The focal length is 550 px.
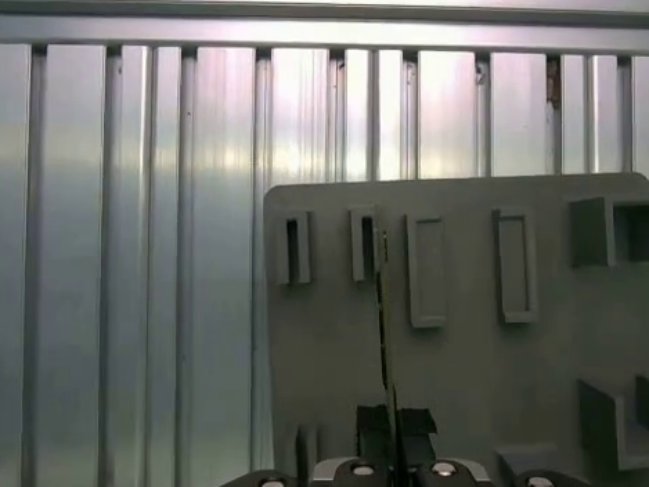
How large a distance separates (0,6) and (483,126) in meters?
0.268

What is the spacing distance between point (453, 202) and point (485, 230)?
0.022 meters

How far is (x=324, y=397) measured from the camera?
0.285 m

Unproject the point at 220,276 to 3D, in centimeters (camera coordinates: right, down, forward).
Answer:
(-5.4, 1.7, 29.5)

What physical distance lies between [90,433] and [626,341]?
0.936 ft

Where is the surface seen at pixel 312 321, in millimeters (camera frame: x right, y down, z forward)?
(-6, 40, 286)

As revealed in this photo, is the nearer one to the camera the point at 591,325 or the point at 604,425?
the point at 604,425

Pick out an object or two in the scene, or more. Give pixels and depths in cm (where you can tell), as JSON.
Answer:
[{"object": "tray", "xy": [469, 379], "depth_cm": 28.3}, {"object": "ram", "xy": [385, 323]}]

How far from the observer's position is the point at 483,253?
282mm

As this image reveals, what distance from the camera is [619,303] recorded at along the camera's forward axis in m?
0.282

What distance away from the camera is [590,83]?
0.953 ft

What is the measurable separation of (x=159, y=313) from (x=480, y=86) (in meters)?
0.211

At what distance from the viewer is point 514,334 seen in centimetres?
28.2

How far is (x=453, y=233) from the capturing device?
28.2 centimetres

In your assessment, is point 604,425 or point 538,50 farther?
point 538,50

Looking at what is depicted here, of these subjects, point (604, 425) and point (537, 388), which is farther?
point (537, 388)

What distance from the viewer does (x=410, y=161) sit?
0.960ft

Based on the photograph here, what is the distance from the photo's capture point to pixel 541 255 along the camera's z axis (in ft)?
0.924
